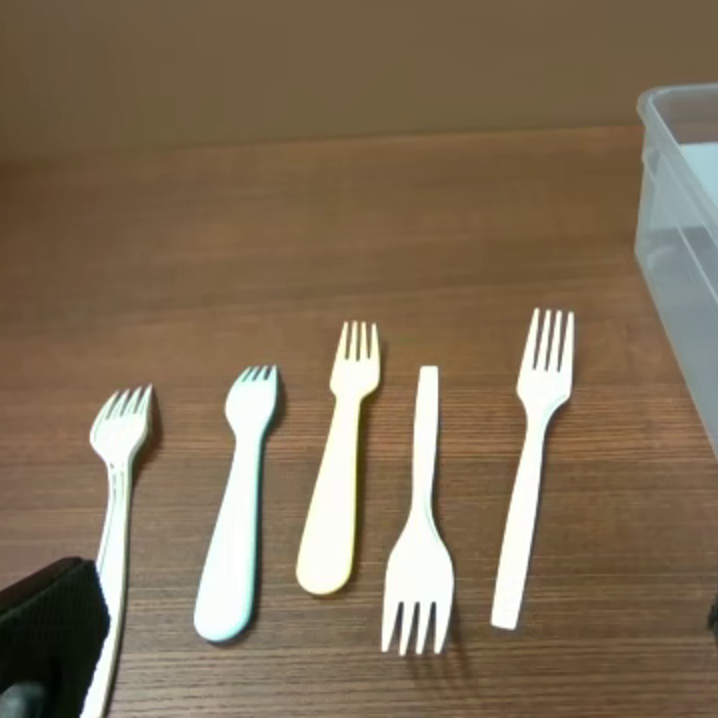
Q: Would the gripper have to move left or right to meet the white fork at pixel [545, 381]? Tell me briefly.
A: Right, as far as I can tell.
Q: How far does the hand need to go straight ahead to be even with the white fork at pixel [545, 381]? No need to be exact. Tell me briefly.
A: Around 9 inches forward.
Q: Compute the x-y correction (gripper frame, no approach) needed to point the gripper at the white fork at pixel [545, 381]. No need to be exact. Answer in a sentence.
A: You'd move 3 inches right and 3 inches down.
